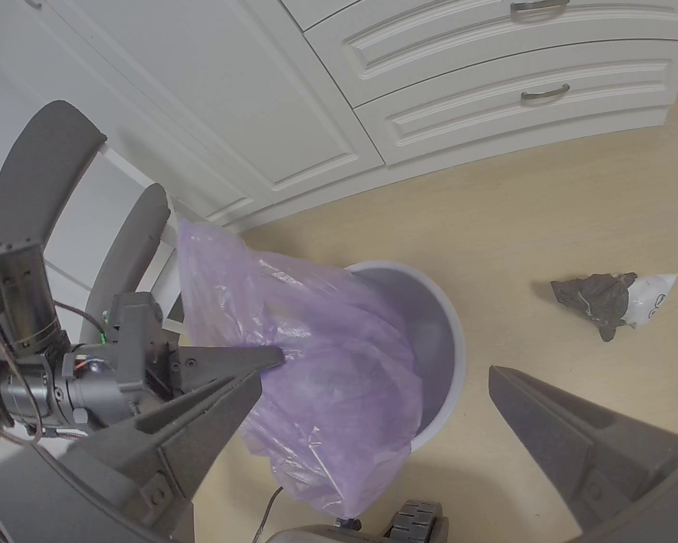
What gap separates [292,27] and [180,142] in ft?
1.463

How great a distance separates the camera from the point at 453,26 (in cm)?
26.5

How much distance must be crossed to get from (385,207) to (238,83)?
0.467 metres

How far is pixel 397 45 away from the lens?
0.321 meters

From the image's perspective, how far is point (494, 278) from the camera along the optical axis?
0.428m

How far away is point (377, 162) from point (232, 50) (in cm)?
41.7

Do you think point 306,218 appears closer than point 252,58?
No

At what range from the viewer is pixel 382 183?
677 millimetres

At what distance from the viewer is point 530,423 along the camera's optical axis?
5.9cm

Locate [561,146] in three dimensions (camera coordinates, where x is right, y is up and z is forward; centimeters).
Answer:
(54.1, 30.0, 41.5)

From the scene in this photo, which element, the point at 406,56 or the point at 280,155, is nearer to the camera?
the point at 406,56

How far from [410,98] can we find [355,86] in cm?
11.3

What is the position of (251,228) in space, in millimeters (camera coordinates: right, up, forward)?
(-360, 170, 987)

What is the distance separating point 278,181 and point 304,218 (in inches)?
6.43

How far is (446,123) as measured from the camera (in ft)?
1.494

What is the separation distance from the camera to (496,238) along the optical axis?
45.2cm

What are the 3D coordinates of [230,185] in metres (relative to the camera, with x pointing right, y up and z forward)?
(-0.349, 0.264, 0.736)

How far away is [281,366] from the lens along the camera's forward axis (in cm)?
16.6

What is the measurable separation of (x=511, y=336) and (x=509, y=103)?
18.38 inches

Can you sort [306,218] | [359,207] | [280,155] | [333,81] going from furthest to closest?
[306,218]
[359,207]
[280,155]
[333,81]

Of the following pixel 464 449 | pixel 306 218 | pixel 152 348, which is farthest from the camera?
pixel 306 218

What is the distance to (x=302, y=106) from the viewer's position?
0.467m

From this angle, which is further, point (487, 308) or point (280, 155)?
point (280, 155)
